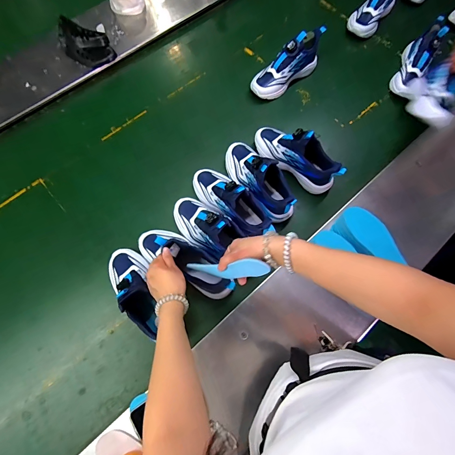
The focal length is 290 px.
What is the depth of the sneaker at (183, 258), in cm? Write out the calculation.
Edges: (140, 234), (234, 289)
Real size across the view: about 24.1 cm
Apparent size = sqrt((234 - 140)^2 + (289 - 234)^2) = 109 px
Depth = focal length * real size / apparent size = 290 * 24.1 / 109 = 64.1 cm
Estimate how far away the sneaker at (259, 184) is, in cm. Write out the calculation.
Edges: (229, 146), (293, 212)
Real size across the view: about 22.9 cm
Apparent size = sqrt((293 - 229)^2 + (212 - 146)^2) = 92 px
Depth = focal length * real size / apparent size = 290 * 22.9 / 92 = 72.2 cm
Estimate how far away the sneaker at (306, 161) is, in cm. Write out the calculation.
Edges: (258, 129), (331, 186)
Real size across the view: about 23.7 cm
Apparent size = sqrt((331 - 258)^2 + (186 - 129)^2) = 93 px
Depth = focal length * real size / apparent size = 290 * 23.7 / 93 = 73.9 cm
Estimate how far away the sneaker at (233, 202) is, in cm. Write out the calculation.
Edges: (197, 170), (274, 230)
Real size across the view: about 24.4 cm
Apparent size = sqrt((274 - 197)^2 + (230 - 170)^2) = 98 px
Depth = focal length * real size / apparent size = 290 * 24.4 / 98 = 72.2 cm
